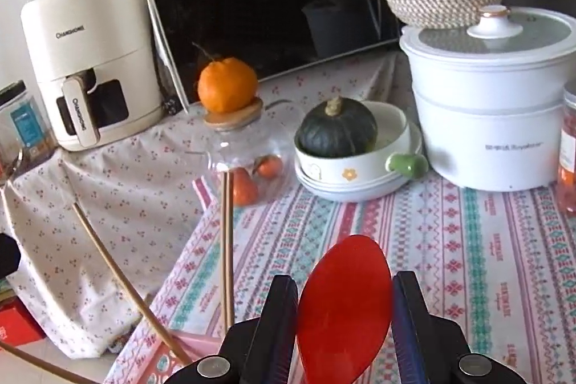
the red spoon near <347, 298> distance from the wooden chopstick near <150, 319> (m): 0.23
breadth of the squash near <341, 128> (m): 0.10
the wooden chopstick near <150, 319> depth value (m): 0.28
